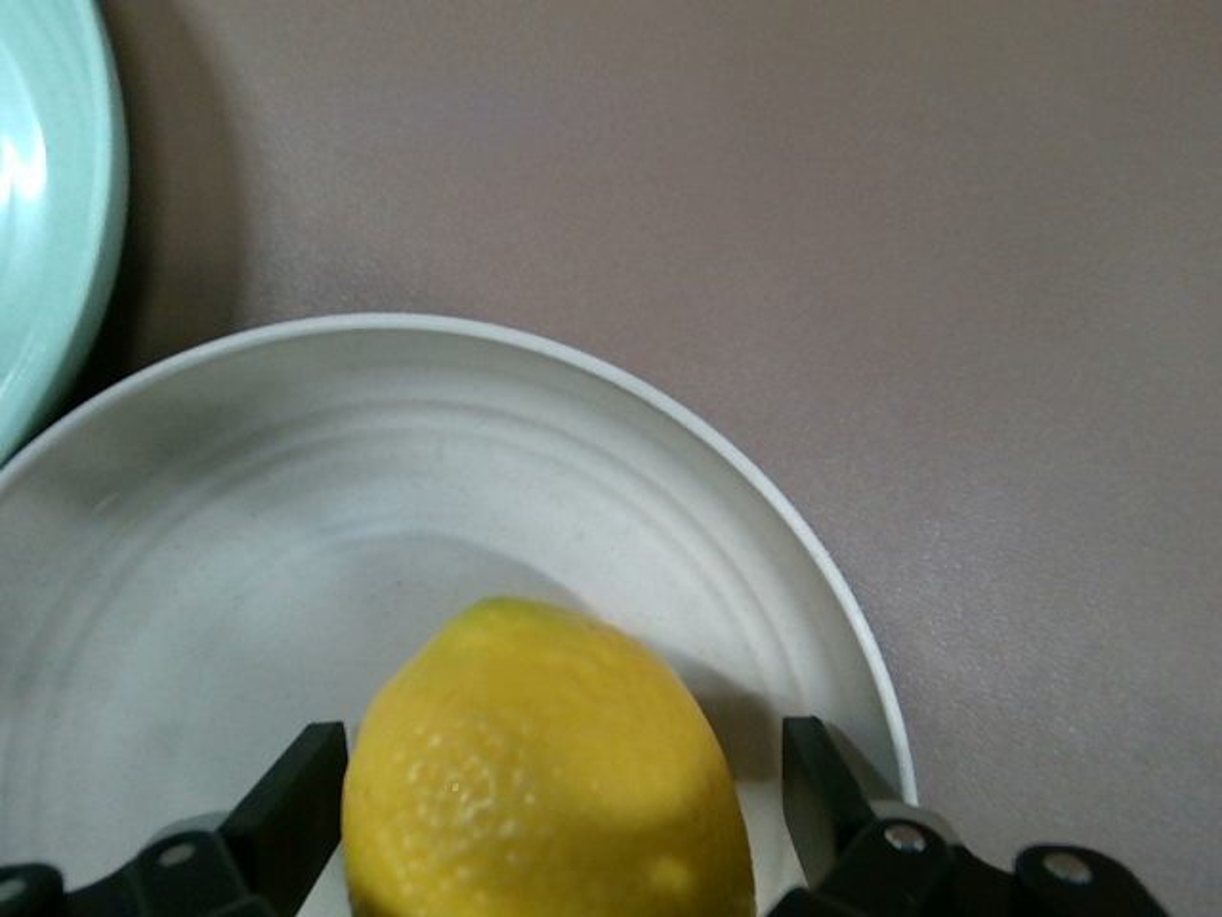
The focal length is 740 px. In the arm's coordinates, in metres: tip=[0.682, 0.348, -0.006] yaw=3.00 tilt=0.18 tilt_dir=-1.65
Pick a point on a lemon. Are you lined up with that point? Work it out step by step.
Lemon: pixel (537, 768)
Going straight down, the gripper lands at: (566, 730)
Gap right in the image ~ 0.000 m
Gap up in the image ~ 0.014 m, after correcting for the viewing angle (in raw pixels, the point is below the landing spot)
Image right, in the arm's axes = (cos(yaw), sin(yaw)) = (cos(3.00), sin(3.00)) = (-0.990, 0.141)
Image up, in the arm's axes = (-sin(yaw), cos(yaw)) = (-0.141, -0.990)
Move = gap right * image right + gap up * image up = 0.000 * (-0.990, 0.141) + 0.014 * (-0.141, -0.990) = (-0.002, -0.014) m
New position = tip + move = (0.682, 0.348) + (-0.002, -0.014) = (0.680, 0.334) m
Length of the move = sqrt((-0.002)**2 + (-0.014)**2) = 0.014 m
Lined up (within 0.02 m)? 0.014 < 0.02, so yes
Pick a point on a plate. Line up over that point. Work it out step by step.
Plate: pixel (235, 539)
Going straight down, the gripper lands at: (566, 730)
Gap right in the image ~ -0.069 m
Gap up in the image ~ 0.043 m
Image right, in the arm's axes = (cos(yaw), sin(yaw)) = (cos(3.00), sin(3.00)) = (-0.990, 0.141)
Image up, in the arm's axes = (-sin(yaw), cos(yaw)) = (-0.141, -0.990)
Move = gap right * image right + gap up * image up = -0.069 * (-0.990, 0.141) + 0.043 * (-0.141, -0.990) = (0.062, -0.052) m
New position = tip + move = (0.682, 0.348) + (0.062, -0.052) = (0.744, 0.296) m
Length of the move = sqrt(0.062**2 + (-0.052)**2) = 0.081 m
Lined up to begin with (within 0.02 m)? 0.081 >= 0.02, so no
